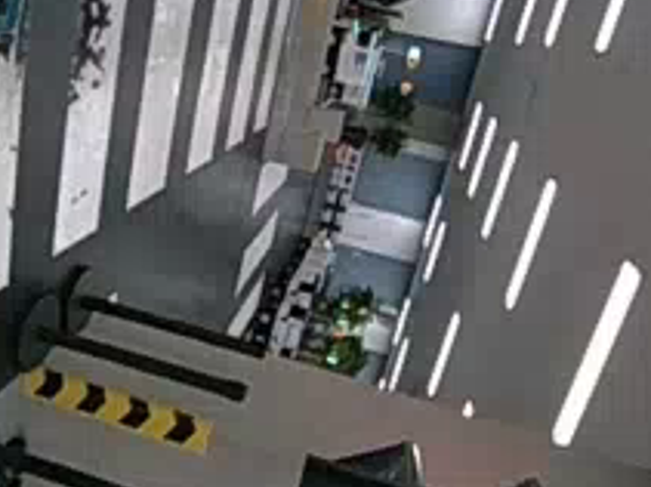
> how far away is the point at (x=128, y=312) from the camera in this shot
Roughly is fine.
2.9 m.
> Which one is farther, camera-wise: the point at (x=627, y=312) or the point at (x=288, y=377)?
The point at (x=627, y=312).
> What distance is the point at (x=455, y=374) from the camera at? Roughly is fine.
8.0 m.
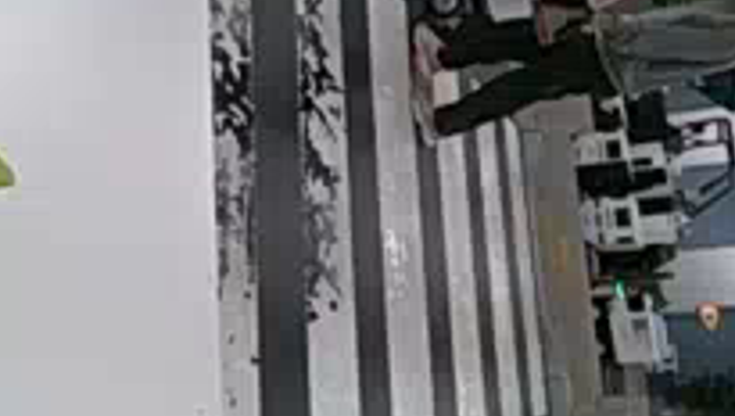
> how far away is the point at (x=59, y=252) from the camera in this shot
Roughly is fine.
0.5 m.
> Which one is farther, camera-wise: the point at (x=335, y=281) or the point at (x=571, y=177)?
The point at (x=571, y=177).
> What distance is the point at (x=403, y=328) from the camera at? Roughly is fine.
3.4 m.
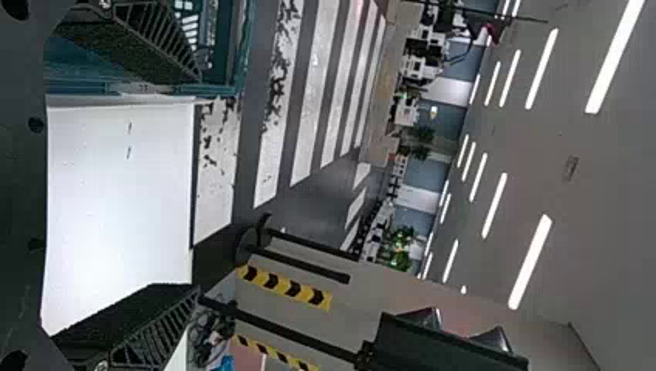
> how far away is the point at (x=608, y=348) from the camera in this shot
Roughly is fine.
2.3 m.
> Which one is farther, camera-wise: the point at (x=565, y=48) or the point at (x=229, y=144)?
The point at (x=565, y=48).
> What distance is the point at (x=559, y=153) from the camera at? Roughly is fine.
3.9 m.
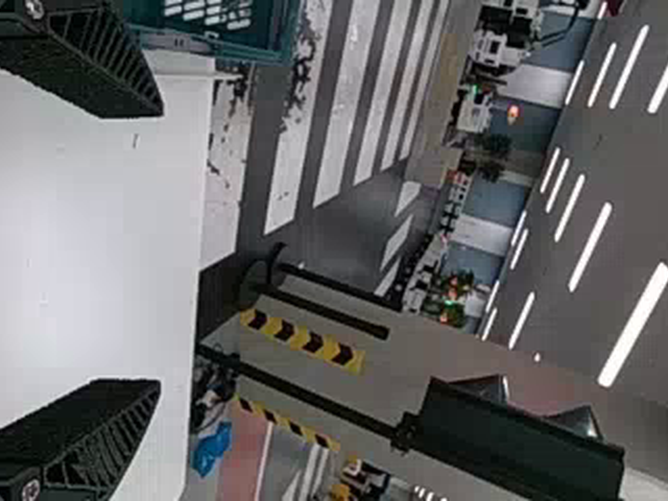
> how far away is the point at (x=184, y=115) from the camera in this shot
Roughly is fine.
0.6 m.
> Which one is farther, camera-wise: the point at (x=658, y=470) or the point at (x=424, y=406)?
The point at (x=658, y=470).
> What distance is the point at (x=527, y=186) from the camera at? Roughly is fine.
13.7 m.
